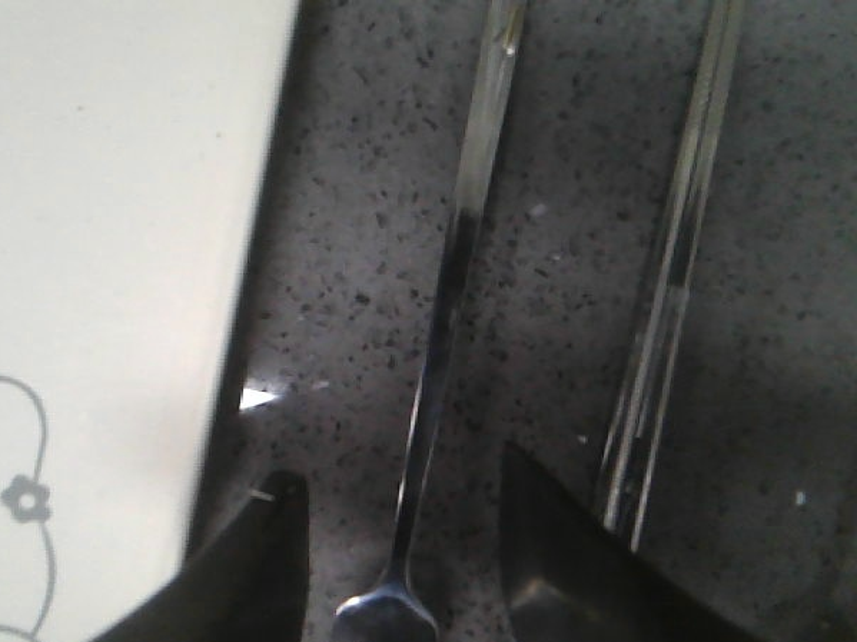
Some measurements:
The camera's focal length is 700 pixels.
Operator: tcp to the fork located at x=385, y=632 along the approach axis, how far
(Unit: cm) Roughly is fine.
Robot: Approx. 3 cm.
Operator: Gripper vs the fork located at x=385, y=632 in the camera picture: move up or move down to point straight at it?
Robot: Down.
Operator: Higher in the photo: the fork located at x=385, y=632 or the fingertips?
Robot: The fingertips.
